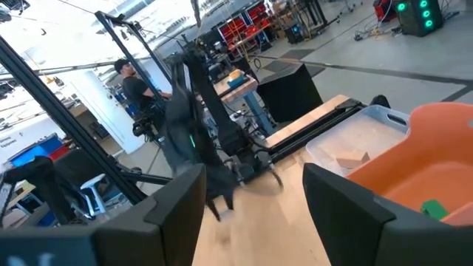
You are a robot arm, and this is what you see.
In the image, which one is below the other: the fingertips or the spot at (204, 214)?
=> The spot at (204, 214).
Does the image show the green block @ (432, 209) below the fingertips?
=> Yes.
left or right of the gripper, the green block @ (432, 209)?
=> Right.
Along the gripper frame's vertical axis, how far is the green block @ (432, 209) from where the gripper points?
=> 167 millimeters down.
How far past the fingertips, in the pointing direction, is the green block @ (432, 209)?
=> 181 millimeters.
